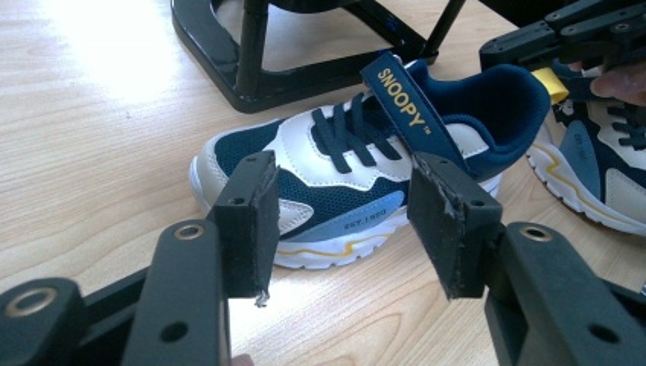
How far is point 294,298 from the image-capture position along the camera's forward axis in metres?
0.184

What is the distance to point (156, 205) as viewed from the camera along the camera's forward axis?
0.196m

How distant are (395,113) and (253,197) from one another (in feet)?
0.372

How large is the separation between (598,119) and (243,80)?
301 mm

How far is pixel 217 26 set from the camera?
30.3 centimetres

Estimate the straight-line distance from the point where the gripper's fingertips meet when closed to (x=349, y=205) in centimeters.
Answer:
6.4

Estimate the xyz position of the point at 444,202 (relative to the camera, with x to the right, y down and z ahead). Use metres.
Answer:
(0.033, 0.005, 0.089)

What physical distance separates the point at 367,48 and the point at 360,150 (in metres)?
0.242

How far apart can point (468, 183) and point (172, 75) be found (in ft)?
0.840

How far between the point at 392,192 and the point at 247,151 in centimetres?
8.2

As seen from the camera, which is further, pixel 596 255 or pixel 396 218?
pixel 596 255

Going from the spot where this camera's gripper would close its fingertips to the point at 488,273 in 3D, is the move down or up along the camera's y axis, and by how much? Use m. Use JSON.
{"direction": "down", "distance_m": 0.020}

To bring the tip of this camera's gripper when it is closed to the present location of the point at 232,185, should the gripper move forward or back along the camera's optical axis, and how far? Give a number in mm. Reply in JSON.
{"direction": "back", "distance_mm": 24}

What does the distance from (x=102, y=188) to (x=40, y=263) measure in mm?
49

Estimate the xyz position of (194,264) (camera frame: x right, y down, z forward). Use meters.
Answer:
(-0.025, 0.016, 0.064)

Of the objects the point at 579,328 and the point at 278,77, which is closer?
the point at 579,328

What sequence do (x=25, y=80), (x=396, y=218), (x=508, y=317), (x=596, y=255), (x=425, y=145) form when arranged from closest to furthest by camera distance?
(x=508, y=317) < (x=425, y=145) < (x=396, y=218) < (x=25, y=80) < (x=596, y=255)

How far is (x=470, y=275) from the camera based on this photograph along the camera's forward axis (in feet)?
0.271

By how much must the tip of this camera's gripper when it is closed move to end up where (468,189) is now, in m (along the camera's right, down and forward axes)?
(0.028, 0.000, -0.026)

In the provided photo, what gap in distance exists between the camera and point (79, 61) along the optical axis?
250 millimetres

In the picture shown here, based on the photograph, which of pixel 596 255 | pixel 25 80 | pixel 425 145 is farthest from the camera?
pixel 596 255

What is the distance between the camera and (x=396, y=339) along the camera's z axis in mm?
186

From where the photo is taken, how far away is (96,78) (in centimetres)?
24.4

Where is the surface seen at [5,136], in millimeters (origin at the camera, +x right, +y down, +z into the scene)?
(-191, -28, 198)

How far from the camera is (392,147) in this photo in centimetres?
18.4

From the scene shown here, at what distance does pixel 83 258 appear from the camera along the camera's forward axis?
0.552ft
